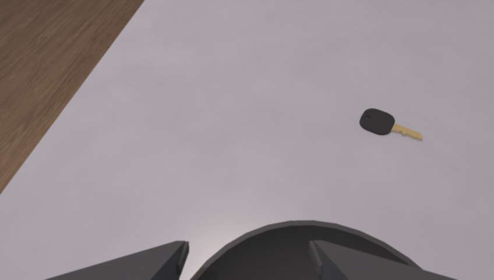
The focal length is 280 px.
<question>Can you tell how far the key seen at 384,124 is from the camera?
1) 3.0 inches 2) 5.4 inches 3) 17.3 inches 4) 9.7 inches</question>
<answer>4) 9.7 inches</answer>
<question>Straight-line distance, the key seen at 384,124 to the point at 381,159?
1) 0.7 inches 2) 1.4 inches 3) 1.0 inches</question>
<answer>2) 1.4 inches</answer>
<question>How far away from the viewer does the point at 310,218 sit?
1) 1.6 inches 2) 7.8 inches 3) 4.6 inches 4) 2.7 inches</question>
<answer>2) 7.8 inches</answer>
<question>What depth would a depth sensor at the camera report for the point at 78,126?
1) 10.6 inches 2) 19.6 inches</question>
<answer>1) 10.6 inches</answer>
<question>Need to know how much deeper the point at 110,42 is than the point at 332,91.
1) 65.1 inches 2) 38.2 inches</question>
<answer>1) 65.1 inches</answer>
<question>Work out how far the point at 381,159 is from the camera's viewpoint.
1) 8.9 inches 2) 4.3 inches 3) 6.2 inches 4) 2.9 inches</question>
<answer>1) 8.9 inches</answer>
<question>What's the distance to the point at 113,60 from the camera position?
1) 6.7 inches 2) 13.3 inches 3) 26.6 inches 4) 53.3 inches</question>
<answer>2) 13.3 inches</answer>
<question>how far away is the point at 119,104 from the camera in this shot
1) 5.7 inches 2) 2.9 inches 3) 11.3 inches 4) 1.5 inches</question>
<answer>3) 11.3 inches</answer>
